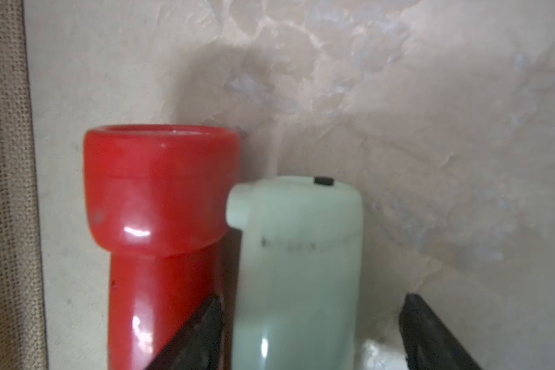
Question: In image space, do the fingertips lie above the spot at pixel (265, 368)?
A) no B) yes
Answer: B)

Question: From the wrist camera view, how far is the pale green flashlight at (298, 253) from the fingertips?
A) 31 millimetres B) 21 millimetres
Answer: A)

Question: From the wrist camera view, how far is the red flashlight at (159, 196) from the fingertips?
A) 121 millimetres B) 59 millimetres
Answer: B)

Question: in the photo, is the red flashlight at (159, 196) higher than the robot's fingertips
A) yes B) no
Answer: A)

